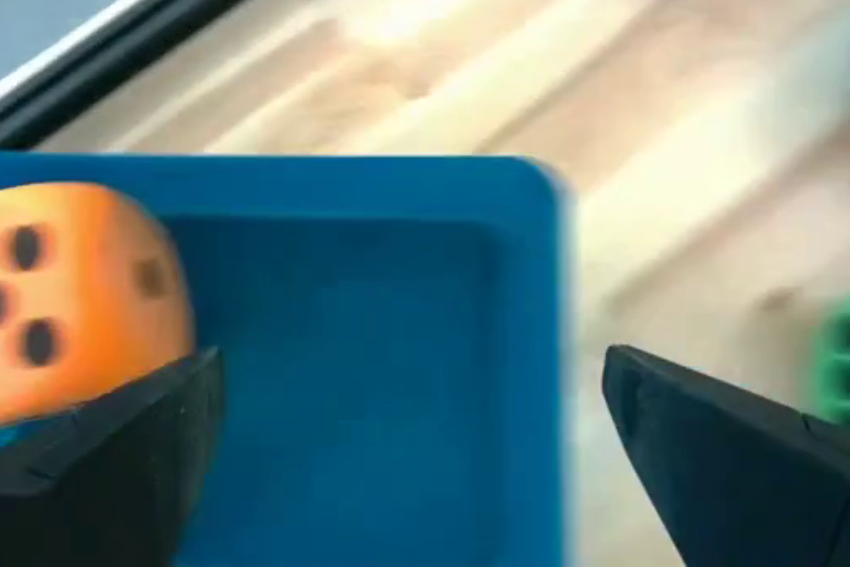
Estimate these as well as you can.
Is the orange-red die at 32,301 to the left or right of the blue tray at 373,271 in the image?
Left
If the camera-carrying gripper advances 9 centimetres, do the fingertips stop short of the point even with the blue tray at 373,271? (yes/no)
Yes
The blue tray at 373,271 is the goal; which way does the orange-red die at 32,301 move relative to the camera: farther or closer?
Farther
